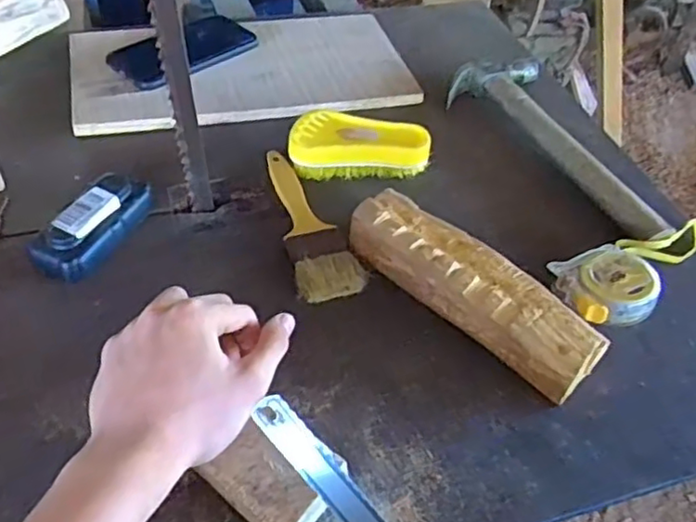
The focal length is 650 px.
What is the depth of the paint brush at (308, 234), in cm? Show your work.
Opposite edges: (266, 153), (359, 292)
True size parallel to the image plane ≈ 14.1 cm
Size in the image = √((359 − 266)² + (292 − 153)²) = 167 px
Depth = focal length × true size ÷ size in the image = 650 × 14.1 ÷ 167 = 54.9 cm
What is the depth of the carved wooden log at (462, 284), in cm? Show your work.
Opposite edges: (359, 203), (589, 375)
True size parallel to the image plane ≈ 21.6 cm
Size in the image = √((589 − 359)² + (375 − 203)²) = 287 px
Depth = focal length × true size ÷ size in the image = 650 × 21.6 ÷ 287 = 48.9 cm
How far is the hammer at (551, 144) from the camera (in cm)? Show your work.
Opposite edges: (454, 74), (674, 227)
True size parallel to the image plane ≈ 26.0 cm
Size in the image = √((674 − 454)² + (227 − 74)²) = 268 px
Depth = focal length × true size ÷ size in the image = 650 × 26.0 ÷ 268 = 63.1 cm
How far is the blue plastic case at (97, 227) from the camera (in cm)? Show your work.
Opposite edges: (138, 180), (44, 274)
True size parallel to the image plane ≈ 10.5 cm
Size in the image = √((138 − 44)² + (274 − 180)²) = 133 px
Depth = focal length × true size ÷ size in the image = 650 × 10.5 ÷ 133 = 51.3 cm
